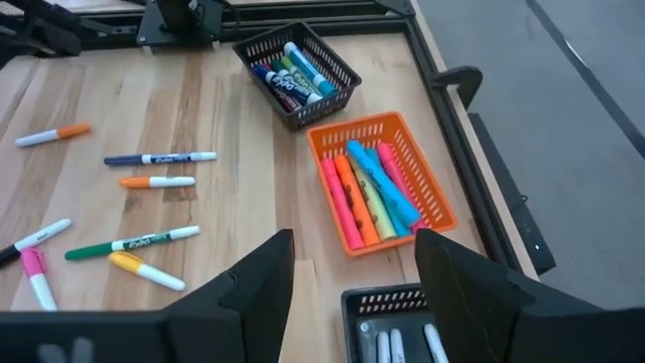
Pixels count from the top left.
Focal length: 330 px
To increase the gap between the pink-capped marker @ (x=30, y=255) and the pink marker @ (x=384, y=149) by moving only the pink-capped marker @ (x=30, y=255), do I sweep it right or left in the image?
Left.
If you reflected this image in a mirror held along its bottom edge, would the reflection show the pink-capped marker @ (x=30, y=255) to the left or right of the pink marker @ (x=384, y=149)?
Left.
